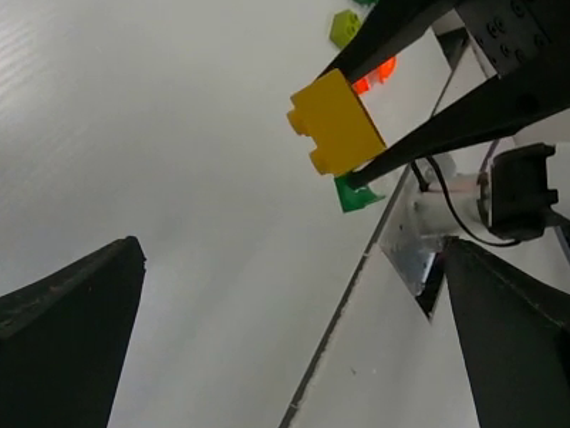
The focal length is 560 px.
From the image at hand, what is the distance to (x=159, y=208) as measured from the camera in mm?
384

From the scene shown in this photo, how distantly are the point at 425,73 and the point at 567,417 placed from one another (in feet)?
2.17

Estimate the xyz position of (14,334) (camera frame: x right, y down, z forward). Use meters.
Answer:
(-0.042, 0.019, 0.091)

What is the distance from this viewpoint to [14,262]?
31.3cm

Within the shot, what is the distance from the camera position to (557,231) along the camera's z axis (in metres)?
0.99

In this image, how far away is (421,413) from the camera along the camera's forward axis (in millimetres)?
585

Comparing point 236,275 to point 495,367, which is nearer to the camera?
point 495,367

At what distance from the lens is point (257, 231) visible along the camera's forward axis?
1.472 ft

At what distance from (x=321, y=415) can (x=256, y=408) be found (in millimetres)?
73

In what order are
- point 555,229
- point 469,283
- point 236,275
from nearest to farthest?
point 469,283, point 236,275, point 555,229

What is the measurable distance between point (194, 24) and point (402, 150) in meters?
0.27

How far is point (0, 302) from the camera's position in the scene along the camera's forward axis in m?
0.10

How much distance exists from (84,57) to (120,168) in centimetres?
7.3

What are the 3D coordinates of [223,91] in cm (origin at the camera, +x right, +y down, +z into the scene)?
(-4.8, -9.7, 43.8)

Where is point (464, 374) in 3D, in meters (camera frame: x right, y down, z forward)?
(0.214, 0.191, 0.663)

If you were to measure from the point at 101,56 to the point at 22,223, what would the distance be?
0.12m

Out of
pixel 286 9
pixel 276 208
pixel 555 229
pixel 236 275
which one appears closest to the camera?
pixel 236 275

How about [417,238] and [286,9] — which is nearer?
[286,9]

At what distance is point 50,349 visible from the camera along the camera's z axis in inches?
4.05

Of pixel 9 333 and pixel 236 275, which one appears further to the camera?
pixel 236 275

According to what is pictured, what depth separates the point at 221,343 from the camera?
0.41 meters

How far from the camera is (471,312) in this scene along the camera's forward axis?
12.6 centimetres

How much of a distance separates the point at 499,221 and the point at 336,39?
24.3 cm
